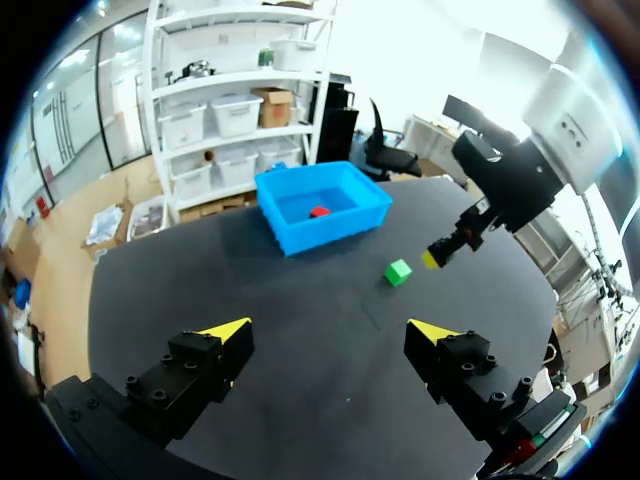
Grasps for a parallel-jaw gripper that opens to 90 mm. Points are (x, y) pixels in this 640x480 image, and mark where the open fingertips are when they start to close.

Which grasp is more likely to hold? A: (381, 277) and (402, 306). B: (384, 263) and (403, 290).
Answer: B

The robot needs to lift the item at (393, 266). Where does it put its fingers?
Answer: [[387, 264], [406, 286]]

